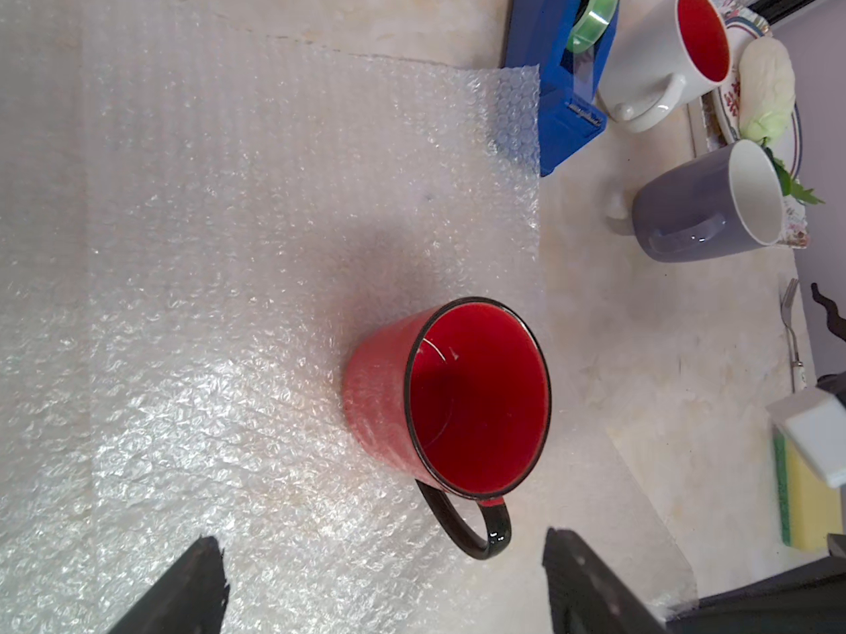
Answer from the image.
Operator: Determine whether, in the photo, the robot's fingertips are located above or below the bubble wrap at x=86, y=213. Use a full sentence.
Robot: The robot's fingertips appear below the bubble wrap at x=86, y=213 in the photo.
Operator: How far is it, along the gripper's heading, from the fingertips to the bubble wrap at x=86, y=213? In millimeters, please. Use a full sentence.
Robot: The approach depth from the fingertips to the bubble wrap at x=86, y=213 is about 154 millimeters.
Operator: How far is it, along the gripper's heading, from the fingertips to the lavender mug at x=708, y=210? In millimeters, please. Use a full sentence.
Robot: The approach depth from the fingertips to the lavender mug at x=708, y=210 is about 299 millimeters.
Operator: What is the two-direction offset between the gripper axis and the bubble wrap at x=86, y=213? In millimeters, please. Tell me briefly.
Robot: The gripper should go 141 millimeters left and 31 millimeters up.
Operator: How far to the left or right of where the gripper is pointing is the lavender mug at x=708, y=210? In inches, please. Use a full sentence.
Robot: Measured left/right from the fingertips, the lavender mug at x=708, y=210 sits 10.5 inches right.
